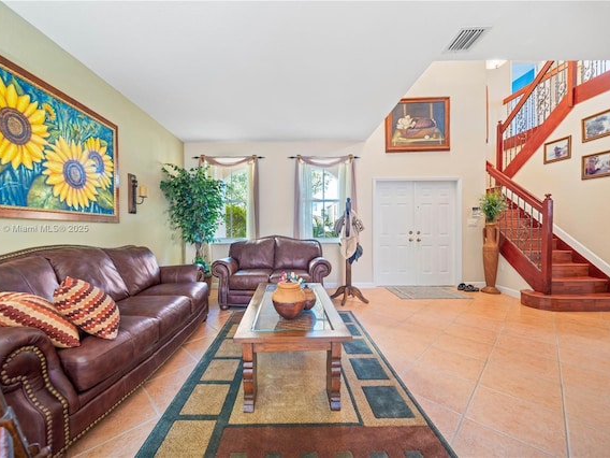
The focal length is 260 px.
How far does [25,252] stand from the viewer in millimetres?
1844

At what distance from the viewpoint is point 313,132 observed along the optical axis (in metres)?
4.42

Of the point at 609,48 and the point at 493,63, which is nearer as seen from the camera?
the point at 609,48

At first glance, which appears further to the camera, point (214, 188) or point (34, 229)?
point (214, 188)

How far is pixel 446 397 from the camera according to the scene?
179cm

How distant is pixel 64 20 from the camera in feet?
6.21

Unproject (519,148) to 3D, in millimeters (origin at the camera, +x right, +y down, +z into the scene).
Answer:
(4455, -1673, 5635)

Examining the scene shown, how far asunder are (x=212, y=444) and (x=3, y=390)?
941mm

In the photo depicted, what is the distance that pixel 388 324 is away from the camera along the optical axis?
308 cm

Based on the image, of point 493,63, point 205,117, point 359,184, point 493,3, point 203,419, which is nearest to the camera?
point 203,419

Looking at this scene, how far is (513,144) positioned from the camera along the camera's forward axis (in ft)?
18.8

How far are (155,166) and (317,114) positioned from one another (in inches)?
98.3

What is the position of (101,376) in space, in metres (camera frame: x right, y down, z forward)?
(-1.12, 0.81, 1.38)

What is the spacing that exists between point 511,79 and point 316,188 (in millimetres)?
6163

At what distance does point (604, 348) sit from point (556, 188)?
310 centimetres

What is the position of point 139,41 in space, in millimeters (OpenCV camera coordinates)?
(-1402, -1575, 2118)

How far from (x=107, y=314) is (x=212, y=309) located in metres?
2.11

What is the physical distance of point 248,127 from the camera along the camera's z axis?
409 centimetres

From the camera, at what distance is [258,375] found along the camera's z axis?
6.40ft

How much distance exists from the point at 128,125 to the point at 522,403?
4542mm

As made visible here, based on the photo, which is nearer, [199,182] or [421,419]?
[421,419]

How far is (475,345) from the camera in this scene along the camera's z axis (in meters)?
2.55

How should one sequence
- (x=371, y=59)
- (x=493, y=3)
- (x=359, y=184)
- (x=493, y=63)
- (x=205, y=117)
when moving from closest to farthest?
1. (x=493, y=3)
2. (x=371, y=59)
3. (x=205, y=117)
4. (x=359, y=184)
5. (x=493, y=63)
